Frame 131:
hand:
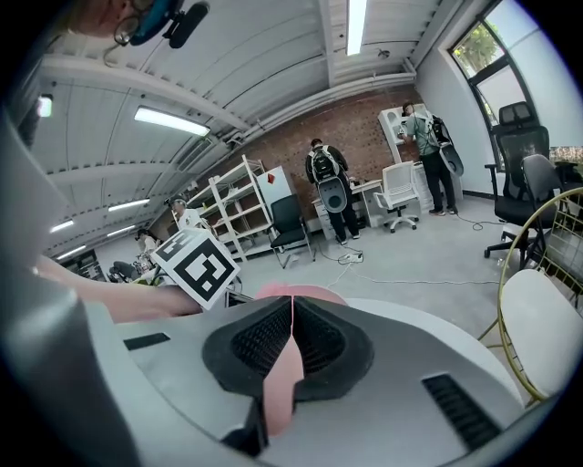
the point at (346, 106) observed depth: 2.02 m
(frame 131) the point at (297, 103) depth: 1.90 m
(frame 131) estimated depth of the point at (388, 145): 2.02 m
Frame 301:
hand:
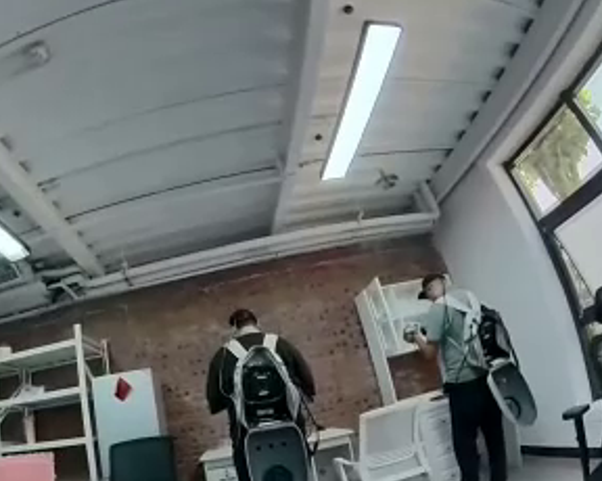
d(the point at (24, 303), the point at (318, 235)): 3.02 m
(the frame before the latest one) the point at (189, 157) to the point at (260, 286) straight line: 2.97 m
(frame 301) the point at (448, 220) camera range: 3.58 m
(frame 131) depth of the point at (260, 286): 1.68 m
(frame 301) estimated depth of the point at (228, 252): 2.84 m
